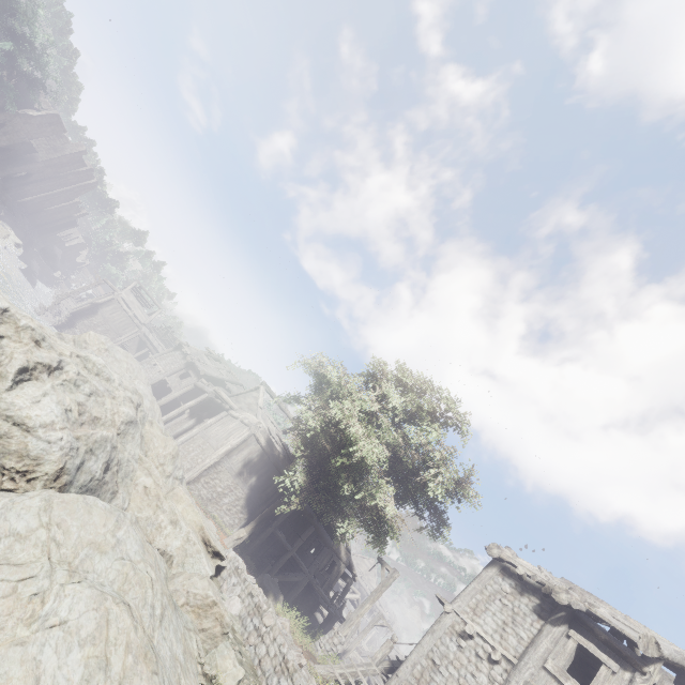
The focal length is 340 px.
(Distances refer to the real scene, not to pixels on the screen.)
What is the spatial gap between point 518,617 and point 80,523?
551 inches

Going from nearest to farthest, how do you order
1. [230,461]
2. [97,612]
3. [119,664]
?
[119,664] → [97,612] → [230,461]

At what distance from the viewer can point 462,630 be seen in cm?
1219

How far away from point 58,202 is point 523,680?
83.5m

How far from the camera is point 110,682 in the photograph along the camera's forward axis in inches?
146

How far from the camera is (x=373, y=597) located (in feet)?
51.6

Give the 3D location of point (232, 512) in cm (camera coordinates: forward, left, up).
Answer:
(2162, 693, -1071)

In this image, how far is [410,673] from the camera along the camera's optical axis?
38.0 ft

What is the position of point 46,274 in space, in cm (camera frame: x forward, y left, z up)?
(5675, 4904, 1126)

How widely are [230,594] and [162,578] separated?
4.67m

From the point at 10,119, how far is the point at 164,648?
2375 inches

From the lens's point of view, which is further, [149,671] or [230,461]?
[230,461]

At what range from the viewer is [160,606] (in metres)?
5.39

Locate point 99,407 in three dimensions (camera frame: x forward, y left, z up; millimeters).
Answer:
(8133, 5782, -1538)

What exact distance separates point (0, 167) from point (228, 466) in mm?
57734

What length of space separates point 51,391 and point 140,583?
12.4ft

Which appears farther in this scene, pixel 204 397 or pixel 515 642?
pixel 204 397

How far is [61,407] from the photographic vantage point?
21.1ft

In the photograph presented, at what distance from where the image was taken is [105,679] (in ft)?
12.1

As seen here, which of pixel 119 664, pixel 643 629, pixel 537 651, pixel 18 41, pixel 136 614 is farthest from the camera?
pixel 18 41

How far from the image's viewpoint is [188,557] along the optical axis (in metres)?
7.81

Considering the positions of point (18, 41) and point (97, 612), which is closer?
point (97, 612)

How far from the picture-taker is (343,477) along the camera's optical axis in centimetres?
1320
